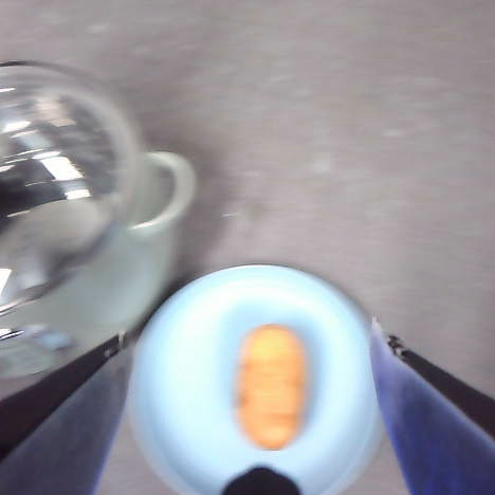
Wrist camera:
(1) Which is farther out, the plate or the potato? Reply in plain English.
Solution: Checking the plate against the potato, the farther from the camera turns out to be the plate.
(2) Any idea how wide the potato is? Round it. Reply in plain English.
Solution: Measured across, the potato comes to 5 centimeters.
(3) Actual length of the potato, please. Round it. Reply in plain English.
Solution: The overall length of the potato works out to 9 centimeters.
(4) distance from camera to the lid? Round it. Reply in plain English.
Solution: The estimated depth of the lid from the camera is 47 centimeters.
